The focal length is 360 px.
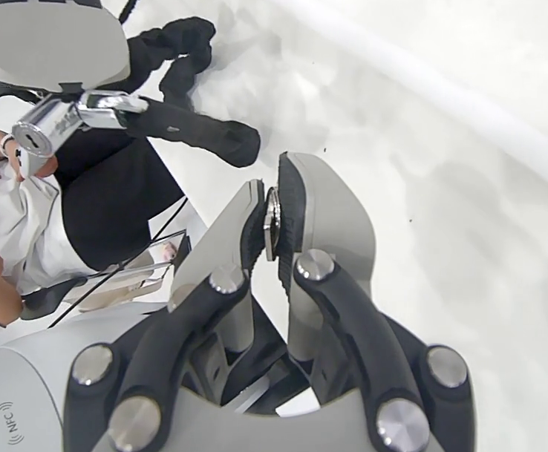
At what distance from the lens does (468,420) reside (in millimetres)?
66

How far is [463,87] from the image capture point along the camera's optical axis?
0.544ft

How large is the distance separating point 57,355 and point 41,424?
7.1 centimetres

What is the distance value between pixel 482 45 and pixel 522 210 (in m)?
0.097

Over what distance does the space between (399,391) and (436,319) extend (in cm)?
20.9

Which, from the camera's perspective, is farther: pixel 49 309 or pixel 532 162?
pixel 49 309

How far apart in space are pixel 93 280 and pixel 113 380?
3.287 ft

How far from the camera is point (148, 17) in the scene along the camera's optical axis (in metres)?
0.385

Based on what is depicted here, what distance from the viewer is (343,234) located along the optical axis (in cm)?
9.4

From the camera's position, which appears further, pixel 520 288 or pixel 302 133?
pixel 302 133

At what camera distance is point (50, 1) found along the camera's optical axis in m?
0.157

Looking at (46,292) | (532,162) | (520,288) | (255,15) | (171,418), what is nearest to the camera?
(171,418)

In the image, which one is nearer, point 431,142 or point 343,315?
point 343,315

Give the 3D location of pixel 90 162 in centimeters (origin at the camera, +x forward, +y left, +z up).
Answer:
(76.3, 40.6, 13.7)

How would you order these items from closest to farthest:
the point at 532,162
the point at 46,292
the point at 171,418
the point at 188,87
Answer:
the point at 171,418
the point at 532,162
the point at 188,87
the point at 46,292

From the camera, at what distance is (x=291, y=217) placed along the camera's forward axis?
10.8cm

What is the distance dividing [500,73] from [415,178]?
0.294 feet

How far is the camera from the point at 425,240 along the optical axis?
241 millimetres

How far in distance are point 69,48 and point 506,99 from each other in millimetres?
207

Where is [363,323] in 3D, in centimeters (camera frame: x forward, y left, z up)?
(7.6, -1.8, -2.0)

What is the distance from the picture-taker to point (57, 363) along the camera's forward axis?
1.265 feet

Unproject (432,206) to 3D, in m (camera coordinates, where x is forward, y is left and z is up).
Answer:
(0.232, -0.102, 0.012)

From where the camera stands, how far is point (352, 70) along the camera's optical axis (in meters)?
0.242
